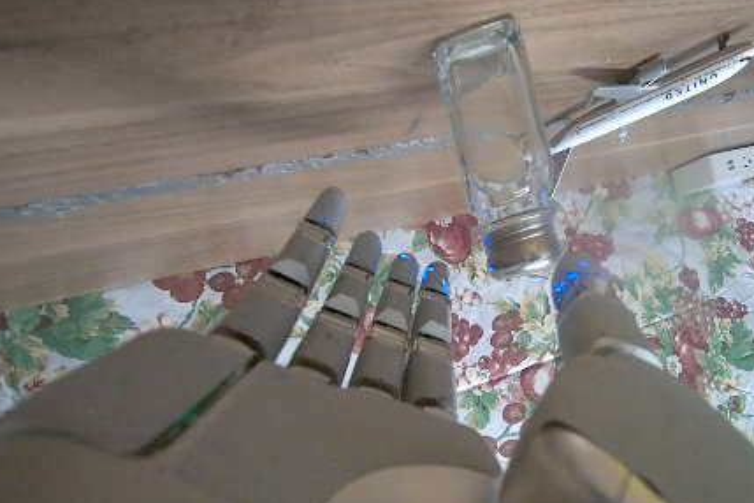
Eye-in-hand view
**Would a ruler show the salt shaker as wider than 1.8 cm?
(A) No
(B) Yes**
(B)

